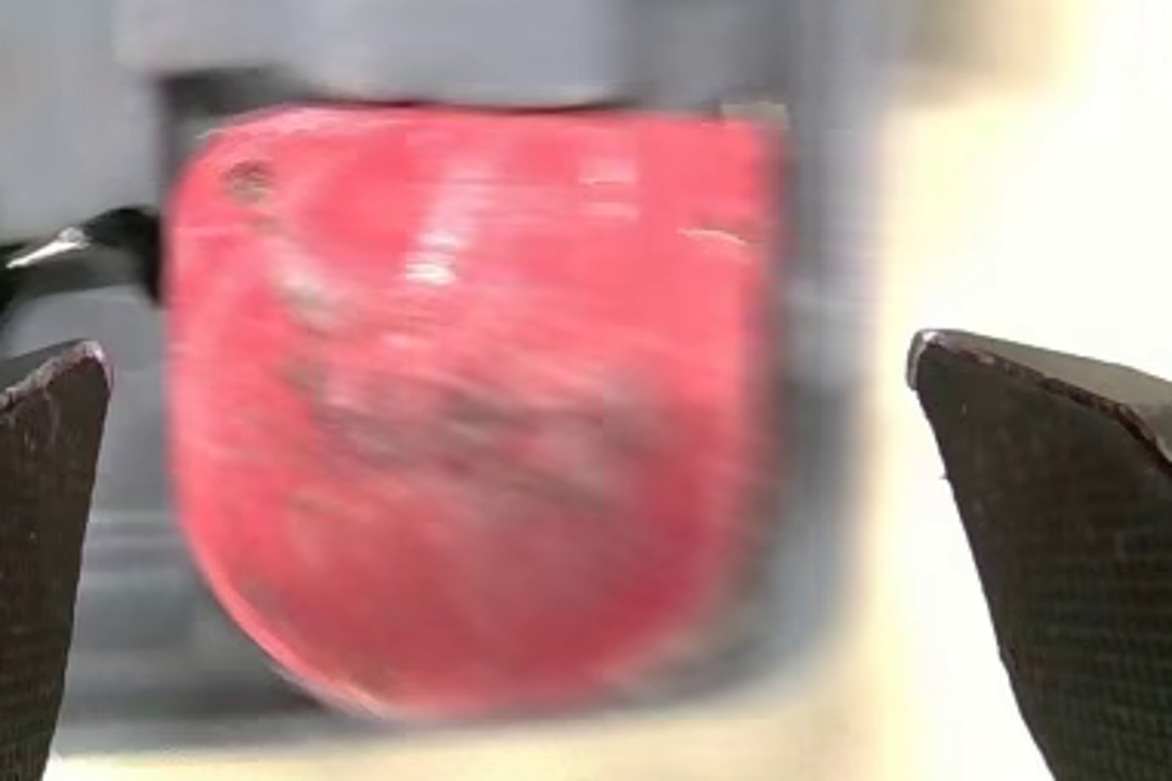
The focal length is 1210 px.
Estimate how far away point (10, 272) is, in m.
0.123
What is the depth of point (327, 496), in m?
0.108
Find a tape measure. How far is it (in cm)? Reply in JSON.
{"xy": [469, 404], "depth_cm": 10.9}
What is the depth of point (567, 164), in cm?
11.1
